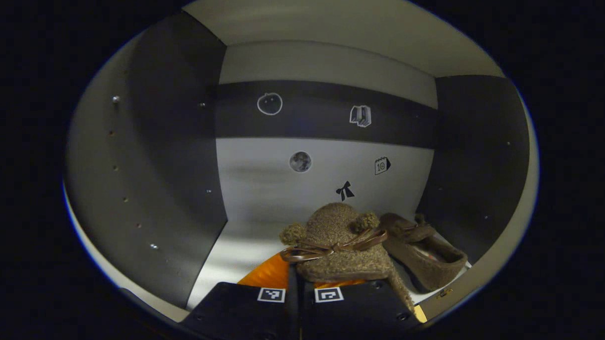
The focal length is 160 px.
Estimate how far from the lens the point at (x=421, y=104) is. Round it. Maybe 25 cm.
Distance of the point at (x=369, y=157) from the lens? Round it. Its depth is about 29 cm.
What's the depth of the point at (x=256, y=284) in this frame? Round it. Close to 8 cm.
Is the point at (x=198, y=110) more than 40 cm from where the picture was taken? No
